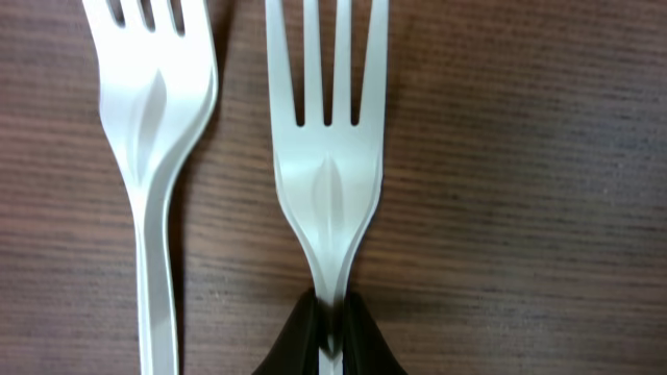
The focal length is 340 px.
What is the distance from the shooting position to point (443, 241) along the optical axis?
9.4 cm

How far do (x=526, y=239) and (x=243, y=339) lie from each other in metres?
0.088

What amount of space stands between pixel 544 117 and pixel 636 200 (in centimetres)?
3.7

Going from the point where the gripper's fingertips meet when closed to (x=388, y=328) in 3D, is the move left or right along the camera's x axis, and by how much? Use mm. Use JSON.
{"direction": "right", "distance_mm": 17}

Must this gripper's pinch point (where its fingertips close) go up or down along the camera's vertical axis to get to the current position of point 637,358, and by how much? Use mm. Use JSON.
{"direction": "down", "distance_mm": 21}

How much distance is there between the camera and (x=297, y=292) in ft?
0.319

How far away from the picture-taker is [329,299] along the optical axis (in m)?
0.092

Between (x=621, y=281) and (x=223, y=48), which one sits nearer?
(x=223, y=48)

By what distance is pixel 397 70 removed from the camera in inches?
3.16

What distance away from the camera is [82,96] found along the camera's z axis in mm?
80

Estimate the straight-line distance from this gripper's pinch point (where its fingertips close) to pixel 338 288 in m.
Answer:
0.008

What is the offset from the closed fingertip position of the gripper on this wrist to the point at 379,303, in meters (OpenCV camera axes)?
(0.014, 0.000, 0.004)

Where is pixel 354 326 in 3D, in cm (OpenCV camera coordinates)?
(0.4, 2.9, 7.1)

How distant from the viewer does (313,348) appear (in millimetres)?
68

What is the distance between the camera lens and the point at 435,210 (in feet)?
0.298

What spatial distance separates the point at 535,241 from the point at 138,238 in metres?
0.107

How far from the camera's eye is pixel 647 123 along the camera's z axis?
0.086 metres

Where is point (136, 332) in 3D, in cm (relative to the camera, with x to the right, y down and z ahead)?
(-5.9, 4.3, 10.0)

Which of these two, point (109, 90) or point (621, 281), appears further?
point (621, 281)

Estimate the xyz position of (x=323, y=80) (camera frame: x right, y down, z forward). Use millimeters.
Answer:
(-3, -25, 80)

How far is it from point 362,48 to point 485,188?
0.048 m

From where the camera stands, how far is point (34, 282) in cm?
9.4

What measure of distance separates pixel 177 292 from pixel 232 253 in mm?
21

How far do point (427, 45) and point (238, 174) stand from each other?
56mm
